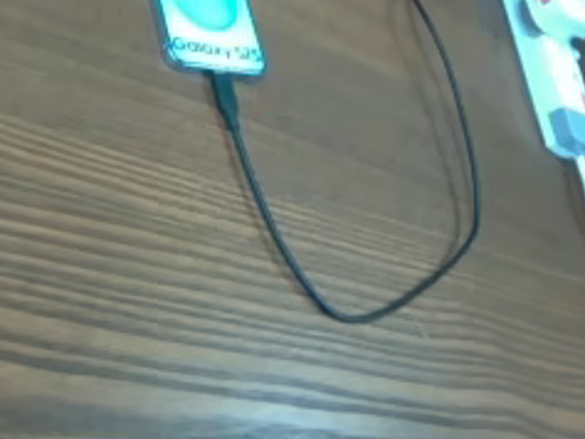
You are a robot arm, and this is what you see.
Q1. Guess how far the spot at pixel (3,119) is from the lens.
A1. about 35.8 centimeters

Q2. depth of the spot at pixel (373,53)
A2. about 58.4 centimeters

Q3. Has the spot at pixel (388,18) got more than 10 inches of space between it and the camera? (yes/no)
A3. yes

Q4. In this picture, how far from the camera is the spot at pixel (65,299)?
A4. about 34.5 centimeters

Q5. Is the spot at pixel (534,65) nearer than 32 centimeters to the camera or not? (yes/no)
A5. no

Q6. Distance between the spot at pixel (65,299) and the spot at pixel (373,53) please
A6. about 32.4 centimeters

